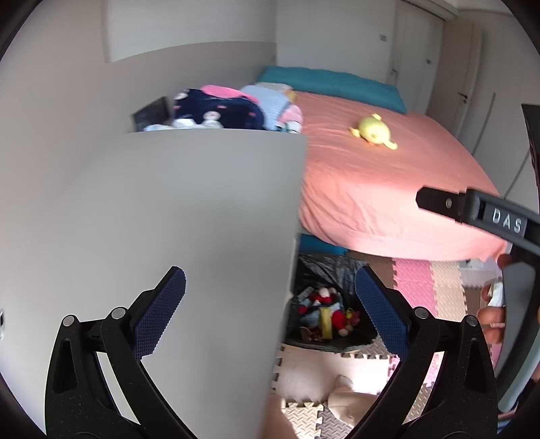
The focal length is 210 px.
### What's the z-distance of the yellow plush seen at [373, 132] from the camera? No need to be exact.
About 94 cm

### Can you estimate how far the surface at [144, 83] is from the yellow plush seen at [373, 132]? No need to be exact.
About 104 cm

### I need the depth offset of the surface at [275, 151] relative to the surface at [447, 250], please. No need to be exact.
About -52 cm

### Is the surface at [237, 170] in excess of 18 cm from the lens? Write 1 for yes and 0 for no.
1

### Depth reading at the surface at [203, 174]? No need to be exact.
About 30 cm

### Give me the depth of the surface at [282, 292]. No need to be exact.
About 18 cm

